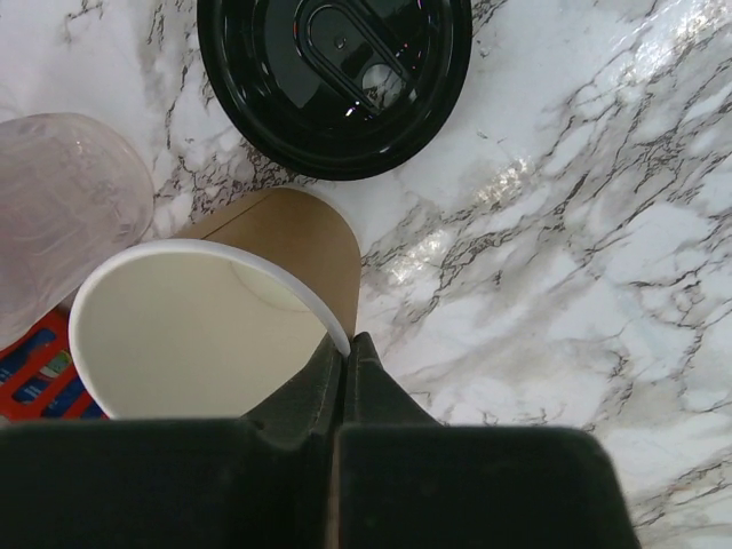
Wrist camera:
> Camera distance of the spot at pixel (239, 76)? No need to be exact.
About 16cm
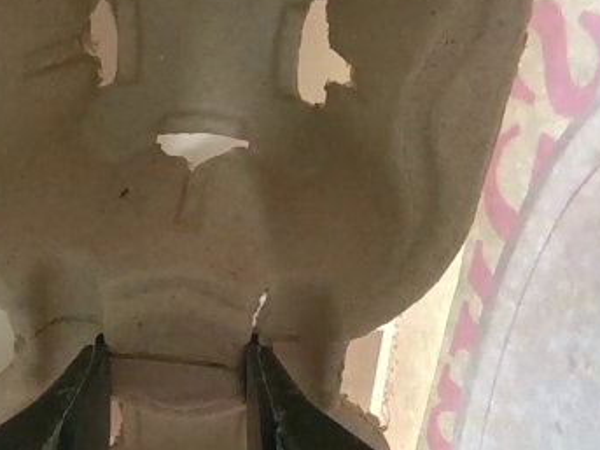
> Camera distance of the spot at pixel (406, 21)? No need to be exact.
About 12cm
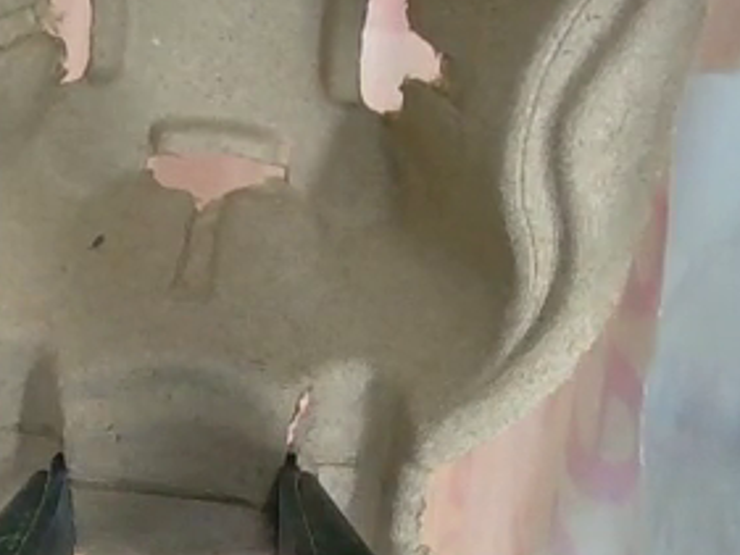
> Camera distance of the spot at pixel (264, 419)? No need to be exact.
About 14cm
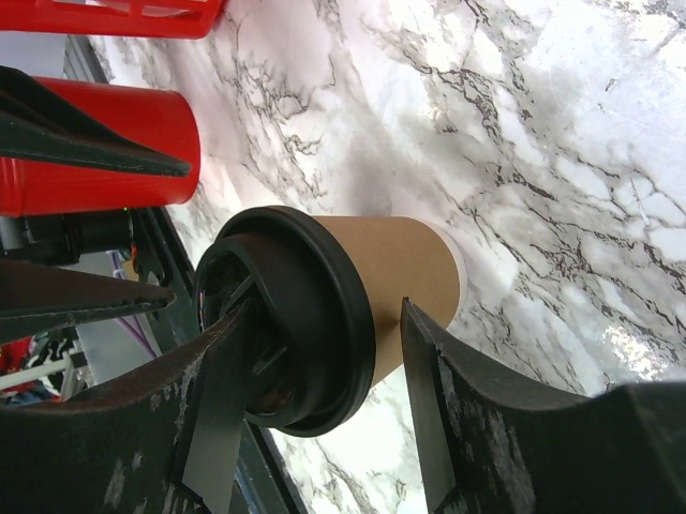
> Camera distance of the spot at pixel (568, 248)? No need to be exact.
About 17cm
